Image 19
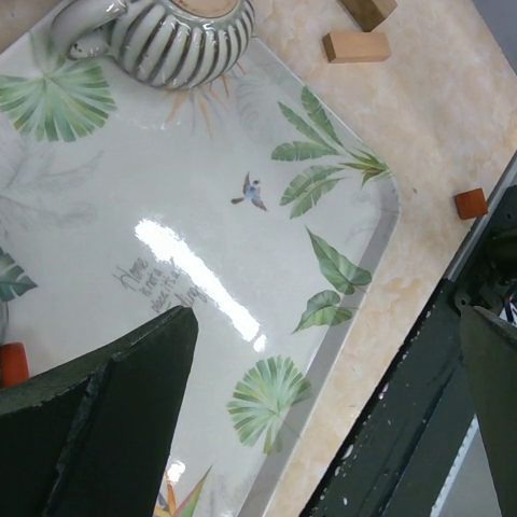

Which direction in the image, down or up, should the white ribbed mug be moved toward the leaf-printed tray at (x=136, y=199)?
down
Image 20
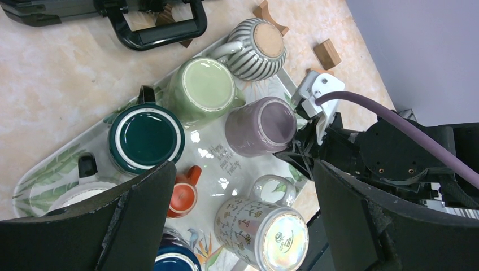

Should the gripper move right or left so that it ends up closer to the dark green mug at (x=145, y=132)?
left
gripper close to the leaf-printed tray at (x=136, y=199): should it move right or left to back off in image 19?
right
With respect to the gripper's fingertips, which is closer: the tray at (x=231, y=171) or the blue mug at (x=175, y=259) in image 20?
blue mug
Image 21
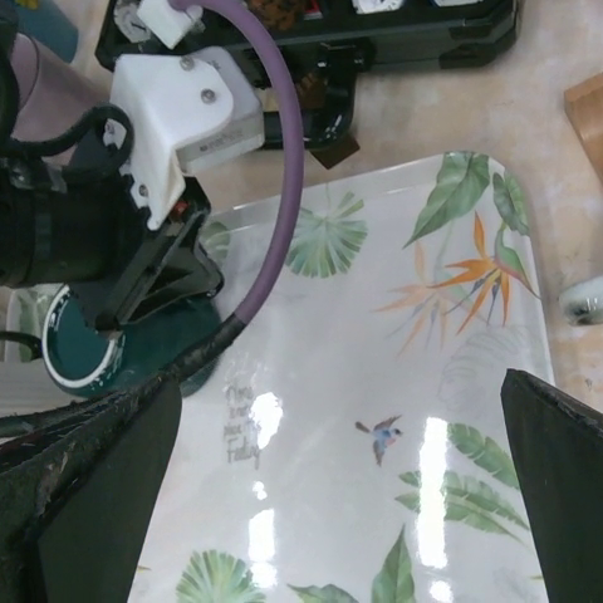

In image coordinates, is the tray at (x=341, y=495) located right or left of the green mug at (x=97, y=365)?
right
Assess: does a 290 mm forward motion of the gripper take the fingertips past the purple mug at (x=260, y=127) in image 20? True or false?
True.
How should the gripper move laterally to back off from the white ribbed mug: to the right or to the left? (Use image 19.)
right
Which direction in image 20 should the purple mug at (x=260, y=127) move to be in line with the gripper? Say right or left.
left
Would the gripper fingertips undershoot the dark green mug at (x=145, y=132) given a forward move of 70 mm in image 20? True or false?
True.
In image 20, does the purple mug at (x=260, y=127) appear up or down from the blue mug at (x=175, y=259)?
up
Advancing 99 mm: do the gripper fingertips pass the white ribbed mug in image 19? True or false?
False.
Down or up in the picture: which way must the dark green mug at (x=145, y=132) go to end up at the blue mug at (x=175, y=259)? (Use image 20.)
down
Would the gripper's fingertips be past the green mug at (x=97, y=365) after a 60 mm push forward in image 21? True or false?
False.
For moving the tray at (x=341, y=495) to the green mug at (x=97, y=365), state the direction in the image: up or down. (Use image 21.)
up
